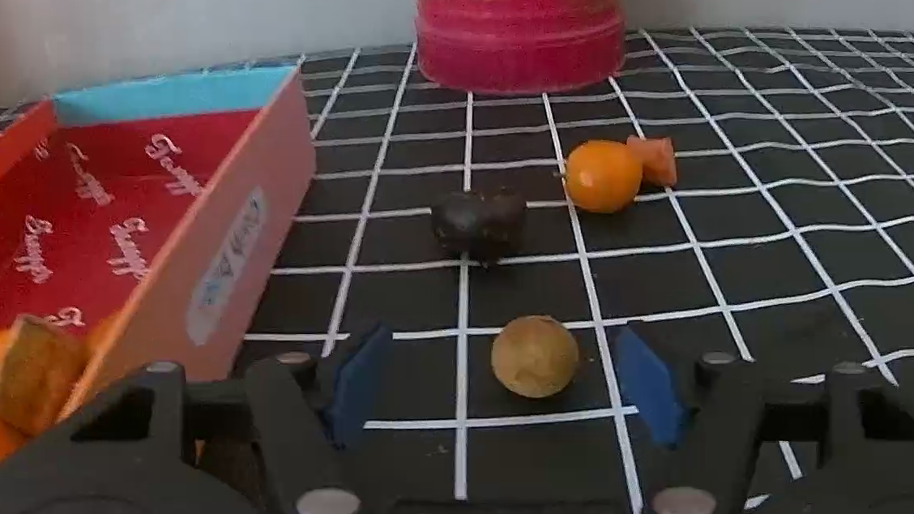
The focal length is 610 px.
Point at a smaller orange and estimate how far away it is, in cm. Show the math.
Position in the image: (602, 171)
Edge pixels: (566, 174), (641, 179)
Span in pixels = sqrt((641 - 566)^2 + (179 - 174)^2) = 75 px
Actual span ≈ 3.1 cm
Distance = focal length * actual span / span in pixels = 610 * 3.1 / 75 = 25.2 cm
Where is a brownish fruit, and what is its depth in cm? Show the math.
Position in the image: (534, 354)
Edge pixels: (505, 327), (565, 387)
Span in pixels = sqrt((565 - 505)^2 + (387 - 327)^2) = 85 px
Actual span ≈ 2.5 cm
Distance = focal length * actual span / span in pixels = 610 * 2.5 / 85 = 17.9 cm
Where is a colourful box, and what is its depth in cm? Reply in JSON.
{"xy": [143, 204], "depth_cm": 27.2}
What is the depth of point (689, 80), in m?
0.386
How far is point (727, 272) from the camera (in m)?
0.219
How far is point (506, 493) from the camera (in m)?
0.146
